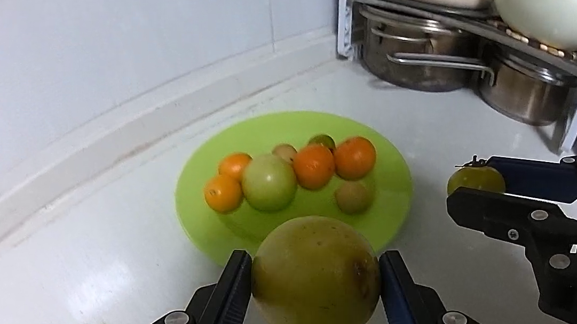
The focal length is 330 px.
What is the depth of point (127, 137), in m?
0.348
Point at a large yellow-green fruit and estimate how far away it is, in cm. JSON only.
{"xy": [314, 273], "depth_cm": 9.6}
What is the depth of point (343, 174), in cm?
30.7
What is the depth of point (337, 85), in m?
0.483
